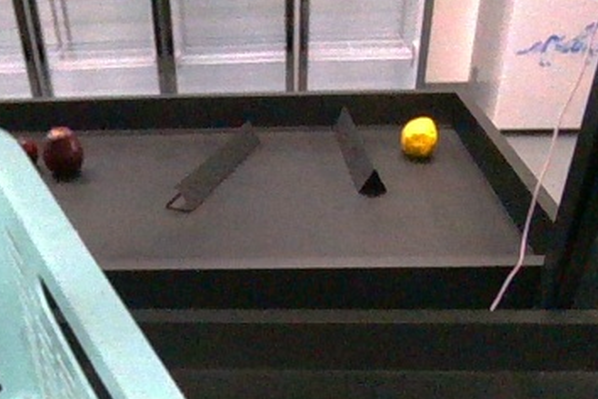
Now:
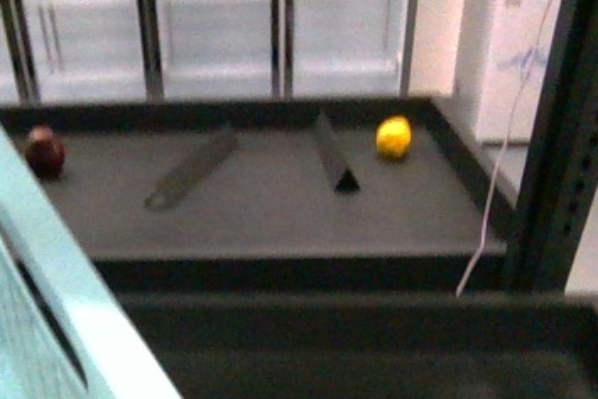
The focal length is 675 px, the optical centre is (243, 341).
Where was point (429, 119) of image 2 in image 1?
[455, 117]
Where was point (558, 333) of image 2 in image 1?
out of view
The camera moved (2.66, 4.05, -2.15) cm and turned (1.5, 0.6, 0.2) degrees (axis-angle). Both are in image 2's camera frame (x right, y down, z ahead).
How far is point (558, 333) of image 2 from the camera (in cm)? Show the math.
Same point in image 1: out of view, so can't triangulate
Estimated depth: about 80.2 cm
